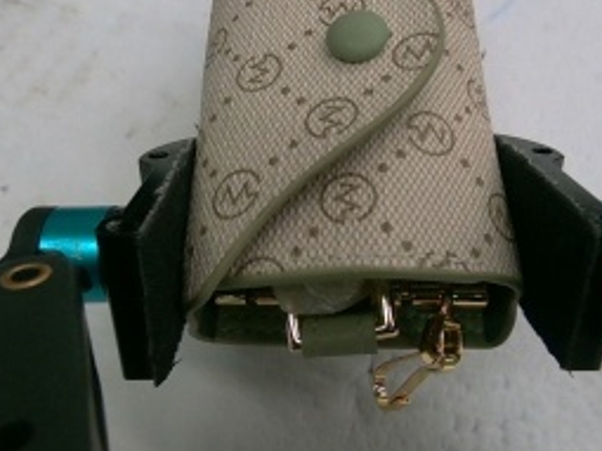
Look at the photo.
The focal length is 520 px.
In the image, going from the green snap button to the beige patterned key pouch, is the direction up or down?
Down
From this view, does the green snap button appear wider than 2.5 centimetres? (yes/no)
No
